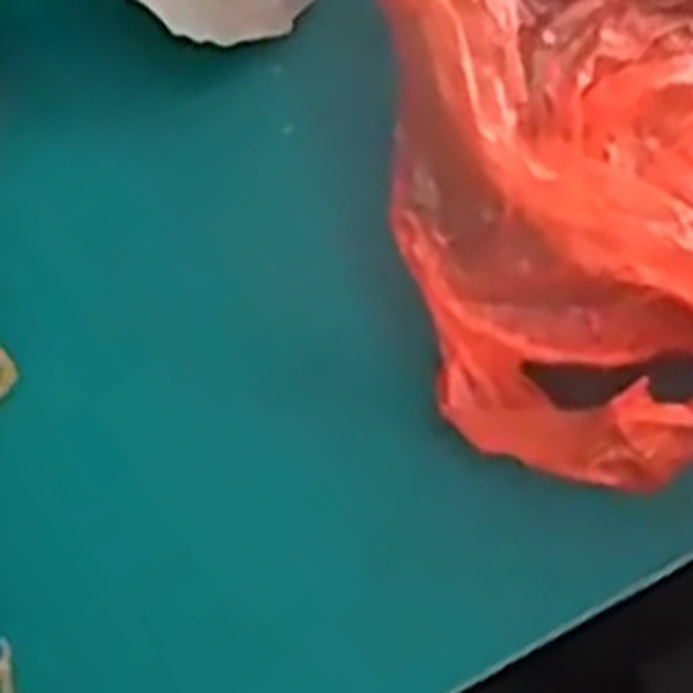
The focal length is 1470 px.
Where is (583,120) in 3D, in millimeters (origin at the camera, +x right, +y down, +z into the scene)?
(51, -48, 312)

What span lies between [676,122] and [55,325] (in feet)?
0.462

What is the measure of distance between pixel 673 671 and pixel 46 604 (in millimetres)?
153

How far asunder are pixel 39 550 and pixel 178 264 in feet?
0.221

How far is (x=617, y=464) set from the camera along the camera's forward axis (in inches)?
11.58

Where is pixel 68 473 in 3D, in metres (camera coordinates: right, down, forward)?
(-0.057, 0.026, 0.308)

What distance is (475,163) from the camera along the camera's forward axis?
0.291 meters

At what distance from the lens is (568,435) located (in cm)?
29.1

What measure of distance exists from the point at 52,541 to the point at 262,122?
101 mm

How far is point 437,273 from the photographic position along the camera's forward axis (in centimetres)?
29.5

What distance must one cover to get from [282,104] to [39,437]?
0.091 meters

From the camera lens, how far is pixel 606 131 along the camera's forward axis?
312 millimetres

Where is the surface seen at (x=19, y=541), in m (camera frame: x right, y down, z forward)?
(-0.066, 0.039, 0.301)

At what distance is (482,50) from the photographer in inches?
11.79

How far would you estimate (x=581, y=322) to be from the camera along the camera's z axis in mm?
301

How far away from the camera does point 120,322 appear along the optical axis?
12.53 inches

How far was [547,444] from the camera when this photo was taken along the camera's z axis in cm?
29.2
